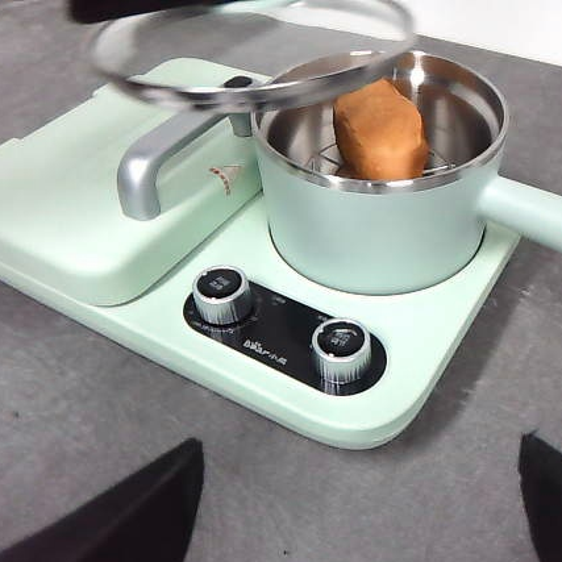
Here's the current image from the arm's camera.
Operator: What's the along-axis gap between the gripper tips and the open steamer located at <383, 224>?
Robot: 0.226 meters
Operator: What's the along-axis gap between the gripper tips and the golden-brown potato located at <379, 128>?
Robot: 0.274 meters
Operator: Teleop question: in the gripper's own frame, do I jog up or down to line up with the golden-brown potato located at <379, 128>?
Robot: Up
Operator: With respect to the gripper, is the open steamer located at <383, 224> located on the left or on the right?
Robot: Right
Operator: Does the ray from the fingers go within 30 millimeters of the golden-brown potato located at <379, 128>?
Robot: No
